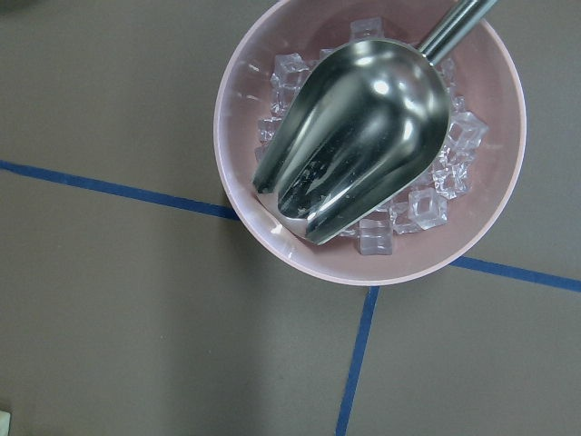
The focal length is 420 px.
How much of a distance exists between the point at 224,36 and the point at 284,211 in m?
0.166

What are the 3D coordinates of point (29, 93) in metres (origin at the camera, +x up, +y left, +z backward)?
(0.109, 0.232, -0.370)

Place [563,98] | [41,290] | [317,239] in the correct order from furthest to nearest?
[41,290], [563,98], [317,239]

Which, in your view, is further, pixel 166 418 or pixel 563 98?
pixel 166 418

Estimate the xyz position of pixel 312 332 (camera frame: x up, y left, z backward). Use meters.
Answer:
(-0.105, -0.019, -0.378)

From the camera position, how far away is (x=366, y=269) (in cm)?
29.8

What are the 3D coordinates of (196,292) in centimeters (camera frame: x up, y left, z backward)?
(-6.9, 8.6, -38.0)

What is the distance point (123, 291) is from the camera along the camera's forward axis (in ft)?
1.253

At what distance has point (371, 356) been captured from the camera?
37.7 cm

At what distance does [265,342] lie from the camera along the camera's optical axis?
14.98 inches

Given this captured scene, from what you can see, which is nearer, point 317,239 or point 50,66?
point 317,239

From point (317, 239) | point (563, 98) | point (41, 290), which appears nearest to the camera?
point (317, 239)

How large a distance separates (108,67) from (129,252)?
16.4cm

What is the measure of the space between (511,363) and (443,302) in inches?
3.25

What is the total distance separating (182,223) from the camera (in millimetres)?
375

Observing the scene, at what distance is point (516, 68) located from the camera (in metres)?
0.351

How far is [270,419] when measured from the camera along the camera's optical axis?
0.386m

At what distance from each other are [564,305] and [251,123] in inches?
12.26

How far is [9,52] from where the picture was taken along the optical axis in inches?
14.47

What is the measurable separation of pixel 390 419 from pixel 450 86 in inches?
11.42

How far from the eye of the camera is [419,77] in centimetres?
25.7

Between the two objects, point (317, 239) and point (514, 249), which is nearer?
point (317, 239)

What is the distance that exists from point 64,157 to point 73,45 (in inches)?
3.84
